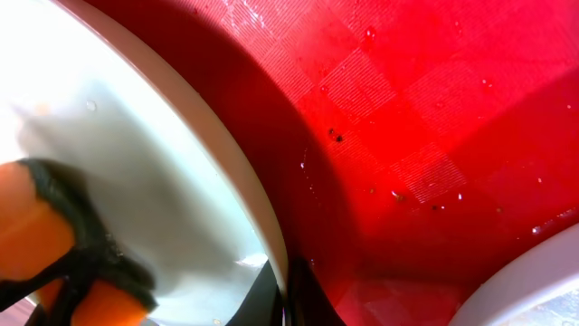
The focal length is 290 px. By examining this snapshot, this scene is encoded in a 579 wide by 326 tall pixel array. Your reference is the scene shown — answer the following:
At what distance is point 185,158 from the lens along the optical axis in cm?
8.5

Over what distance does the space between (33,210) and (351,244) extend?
0.364 feet

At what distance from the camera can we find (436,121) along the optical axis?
0.196 feet

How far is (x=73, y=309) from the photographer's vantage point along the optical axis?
0.114 m

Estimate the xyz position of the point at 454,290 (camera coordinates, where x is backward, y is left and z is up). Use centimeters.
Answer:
(-7.9, -4.6, -3.5)

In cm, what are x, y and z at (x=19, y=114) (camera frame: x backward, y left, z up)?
(-10.9, 10.1, 1.8)

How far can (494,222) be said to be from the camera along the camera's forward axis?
0.216 feet

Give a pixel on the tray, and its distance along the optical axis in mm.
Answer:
(434, 136), 61 mm

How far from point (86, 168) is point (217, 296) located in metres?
0.071

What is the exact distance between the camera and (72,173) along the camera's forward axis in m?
0.113

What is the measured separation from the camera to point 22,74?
9.7 centimetres

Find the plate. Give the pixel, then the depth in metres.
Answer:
(136, 144), 0.091 metres

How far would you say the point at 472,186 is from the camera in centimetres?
6.4

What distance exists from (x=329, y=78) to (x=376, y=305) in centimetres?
7.3

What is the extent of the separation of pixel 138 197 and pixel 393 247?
0.287 ft

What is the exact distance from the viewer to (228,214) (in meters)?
0.090

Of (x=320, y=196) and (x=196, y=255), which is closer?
(x=320, y=196)

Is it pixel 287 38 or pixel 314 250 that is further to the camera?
pixel 314 250

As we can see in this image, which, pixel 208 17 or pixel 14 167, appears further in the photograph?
pixel 14 167
